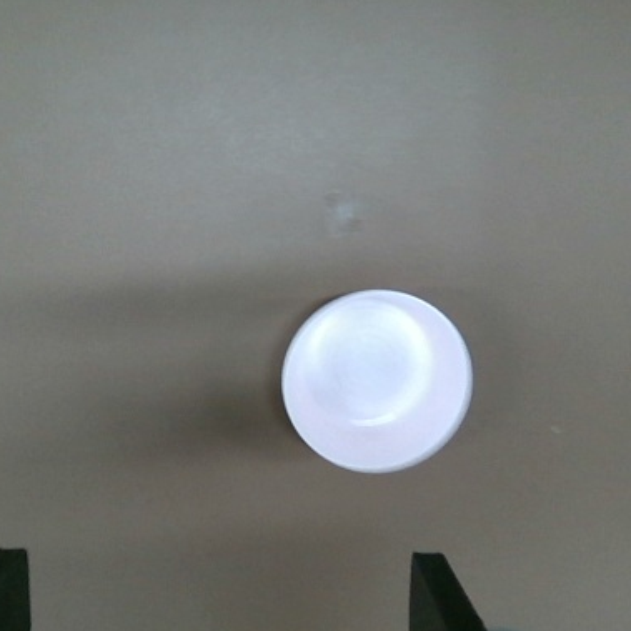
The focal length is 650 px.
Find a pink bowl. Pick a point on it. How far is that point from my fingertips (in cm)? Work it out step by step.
Where the fingertips would meet: at (222, 564), depth ≈ 16.4 cm
Pink bowl: at (377, 378), depth ≈ 45.7 cm
Forward = object depth - fingertip depth = 45.7 - 16.4 = 29.3 cm
Right of the fingertips ≈ 9.1 cm
Down from the fingertips ≈ -2.1 cm
Total distance = √(forward² + right² + down²) = √(29.3² + 9.1² + (-2.1)²) = 30.8 cm
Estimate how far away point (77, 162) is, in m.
0.424
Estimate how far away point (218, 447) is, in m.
0.471
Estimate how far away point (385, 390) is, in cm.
45.9
